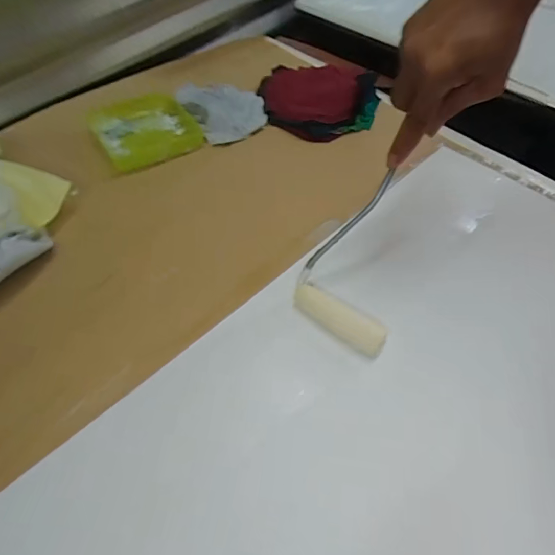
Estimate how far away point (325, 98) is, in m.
0.617
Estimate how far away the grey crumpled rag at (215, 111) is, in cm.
61.0
